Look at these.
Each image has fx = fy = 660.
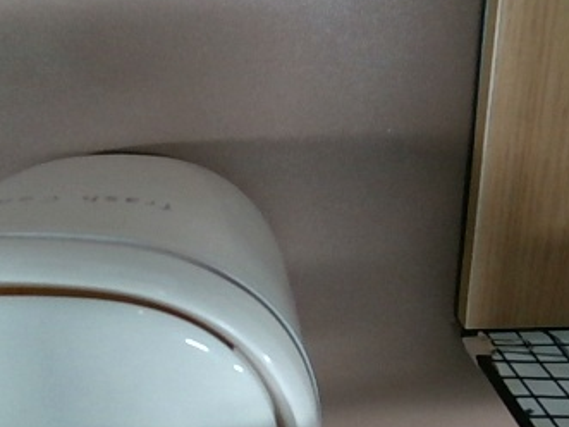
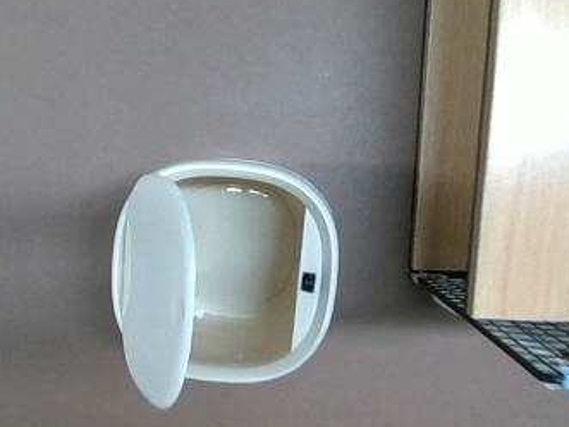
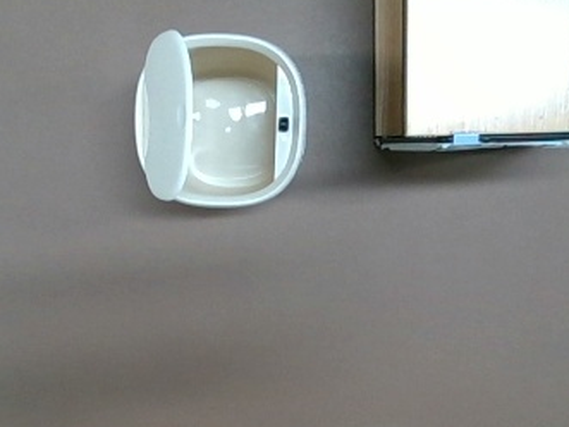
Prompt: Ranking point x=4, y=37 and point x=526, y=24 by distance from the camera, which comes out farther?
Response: point x=4, y=37

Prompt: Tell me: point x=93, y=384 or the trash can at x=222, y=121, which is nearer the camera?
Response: trash can at x=222, y=121

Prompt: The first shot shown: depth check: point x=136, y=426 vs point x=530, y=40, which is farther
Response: point x=530, y=40

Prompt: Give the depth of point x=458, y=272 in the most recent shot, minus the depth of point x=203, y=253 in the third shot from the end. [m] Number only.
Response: 0.519

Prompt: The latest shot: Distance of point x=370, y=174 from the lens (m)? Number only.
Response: 0.665

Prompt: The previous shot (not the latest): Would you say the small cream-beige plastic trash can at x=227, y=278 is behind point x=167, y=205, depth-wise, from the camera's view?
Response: Yep.

